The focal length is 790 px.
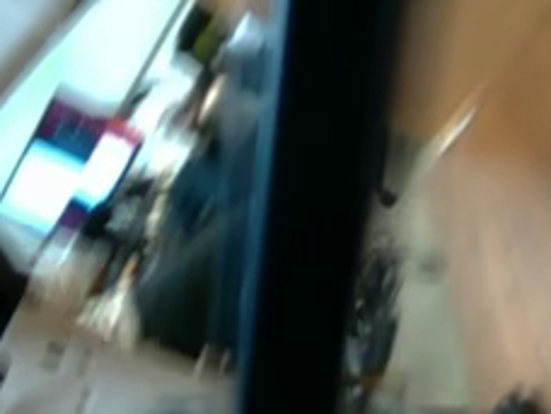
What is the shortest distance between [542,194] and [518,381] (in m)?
0.18

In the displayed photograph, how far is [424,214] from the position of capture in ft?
3.01

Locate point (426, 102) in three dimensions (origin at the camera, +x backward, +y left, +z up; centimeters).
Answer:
(-93.0, -18.3, 12.6)

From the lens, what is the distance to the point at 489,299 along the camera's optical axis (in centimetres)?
70.7

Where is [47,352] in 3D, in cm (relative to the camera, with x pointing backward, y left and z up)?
(-34.8, 9.7, -6.2)

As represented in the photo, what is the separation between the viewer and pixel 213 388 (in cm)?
38.9

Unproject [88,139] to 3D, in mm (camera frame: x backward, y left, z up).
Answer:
(-4320, 1007, 373)

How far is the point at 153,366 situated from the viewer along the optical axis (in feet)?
1.23

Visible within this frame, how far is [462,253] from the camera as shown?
0.79 metres

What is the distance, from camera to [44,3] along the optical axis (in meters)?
0.22

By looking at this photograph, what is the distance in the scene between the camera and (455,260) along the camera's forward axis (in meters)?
0.80

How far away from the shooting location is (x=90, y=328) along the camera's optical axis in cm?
37.3

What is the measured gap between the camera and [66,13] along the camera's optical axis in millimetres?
225
